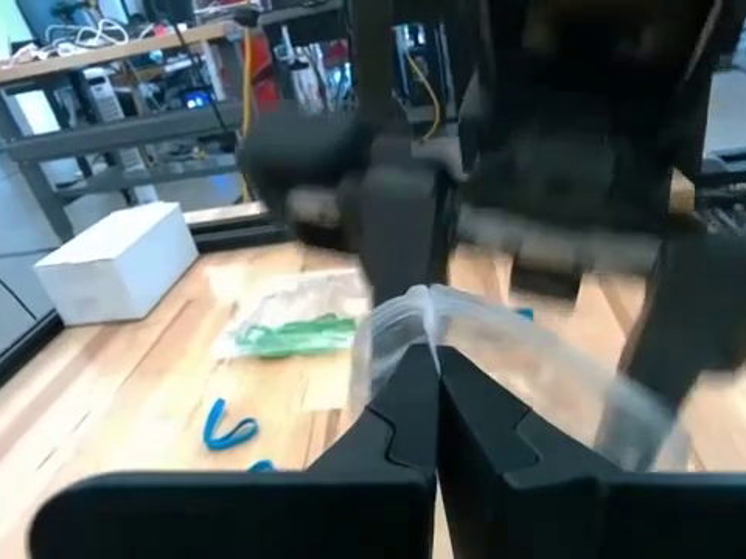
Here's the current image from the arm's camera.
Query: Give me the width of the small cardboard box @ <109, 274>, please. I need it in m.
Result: That'd be about 0.178 m.
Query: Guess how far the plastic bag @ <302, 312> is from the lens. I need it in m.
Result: About 0.518 m from the camera.
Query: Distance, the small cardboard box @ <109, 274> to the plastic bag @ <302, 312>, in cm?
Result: About 21.6 cm apart.
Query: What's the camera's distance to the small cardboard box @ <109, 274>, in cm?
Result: 53.8 cm from the camera.
